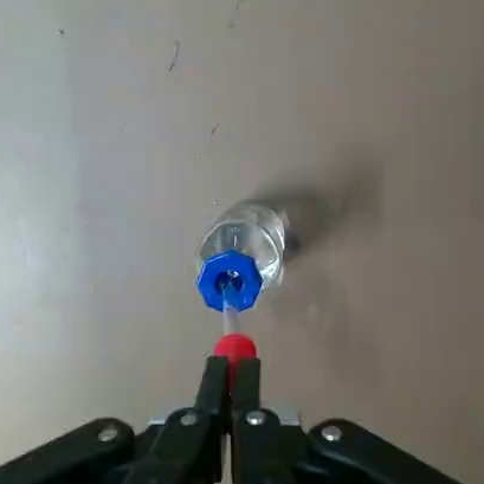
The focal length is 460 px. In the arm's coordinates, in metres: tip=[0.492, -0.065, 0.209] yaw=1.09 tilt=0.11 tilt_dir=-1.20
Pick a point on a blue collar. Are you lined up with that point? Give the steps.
Blue collar: pixel (227, 279)
Spot straight below the gripper: (259, 282)
Offset right in the picture ≈ -0.019 m
Offset up in the picture ≈ -0.001 m
Picture right, in the arm's axes = (cos(yaw), sin(yaw)) = (cos(1.09), sin(1.09)) = (0.462, 0.887)
Picture up, in the arm's axes = (-sin(yaw), cos(yaw)) = (-0.887, 0.462)
Move = offset right × picture right + offset up × picture up = -0.019 × (0.462, 0.887) + (-0.001) × (-0.887, 0.462) = (-0.008, -0.017) m
Target = tip + move = (0.492, -0.065) + (-0.008, -0.017) = (0.484, -0.082) m
Length of the move = √((-0.008)² + (-0.017)²) = 0.019 m
Lined up (within 0.02 m)? 0.019 < 0.02, so yes
